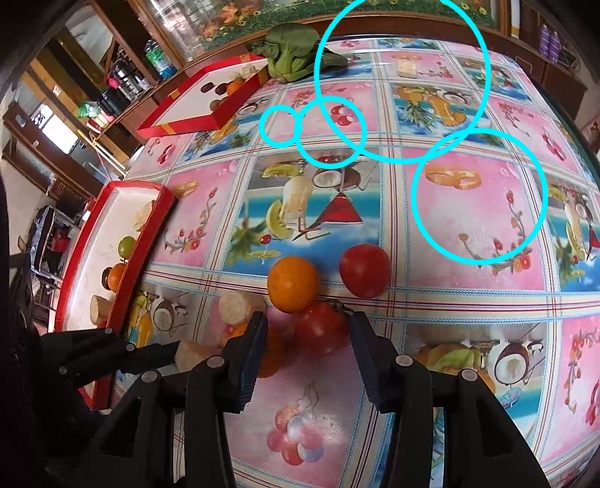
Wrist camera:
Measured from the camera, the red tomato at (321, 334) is 118 mm away.
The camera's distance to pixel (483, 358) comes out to 107 mm.
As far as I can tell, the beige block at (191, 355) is 134 mm from the camera.
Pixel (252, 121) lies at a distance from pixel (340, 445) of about 350 mm.
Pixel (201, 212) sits 219 mm from the camera.
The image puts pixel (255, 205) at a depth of 201 mm.
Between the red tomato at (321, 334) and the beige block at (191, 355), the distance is 91 mm.
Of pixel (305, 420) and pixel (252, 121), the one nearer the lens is pixel (305, 420).
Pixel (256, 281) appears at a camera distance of 172 mm.
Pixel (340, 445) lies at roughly 110 mm from the camera.
